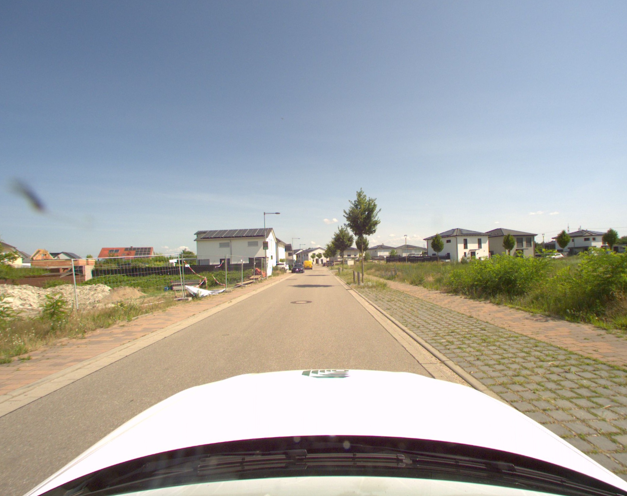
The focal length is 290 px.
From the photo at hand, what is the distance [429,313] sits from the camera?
7657 mm

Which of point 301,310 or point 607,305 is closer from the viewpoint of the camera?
point 607,305

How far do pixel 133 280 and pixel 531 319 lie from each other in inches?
1806

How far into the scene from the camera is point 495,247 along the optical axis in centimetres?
7025

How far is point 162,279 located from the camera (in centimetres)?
3977

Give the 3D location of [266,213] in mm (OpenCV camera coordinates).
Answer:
(-4582, -3302, 28522)

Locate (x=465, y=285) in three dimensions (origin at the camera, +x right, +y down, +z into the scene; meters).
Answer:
(6.13, 1.49, 11.36)

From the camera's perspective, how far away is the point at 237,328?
676 centimetres

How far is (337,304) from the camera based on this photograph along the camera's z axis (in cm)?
1038

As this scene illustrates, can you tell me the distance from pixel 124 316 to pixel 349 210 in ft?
43.2

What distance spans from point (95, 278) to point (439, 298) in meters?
46.3

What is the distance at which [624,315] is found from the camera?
5.20m

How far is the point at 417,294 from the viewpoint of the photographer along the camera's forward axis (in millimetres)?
11504

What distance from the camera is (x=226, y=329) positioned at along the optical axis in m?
6.71

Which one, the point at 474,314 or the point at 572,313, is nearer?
the point at 572,313

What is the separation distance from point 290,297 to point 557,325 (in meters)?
9.39

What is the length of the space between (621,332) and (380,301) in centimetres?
629

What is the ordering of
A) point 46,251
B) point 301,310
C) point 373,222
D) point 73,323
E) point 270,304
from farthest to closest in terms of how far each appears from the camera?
point 46,251
point 373,222
point 270,304
point 301,310
point 73,323

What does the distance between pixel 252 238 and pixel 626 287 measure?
1675 inches

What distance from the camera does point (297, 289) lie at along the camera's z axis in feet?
54.4

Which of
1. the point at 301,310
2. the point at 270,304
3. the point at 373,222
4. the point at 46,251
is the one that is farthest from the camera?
the point at 46,251

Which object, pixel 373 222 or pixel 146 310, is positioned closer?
pixel 146 310

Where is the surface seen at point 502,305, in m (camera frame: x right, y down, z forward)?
(5.36, 1.60, 7.94)
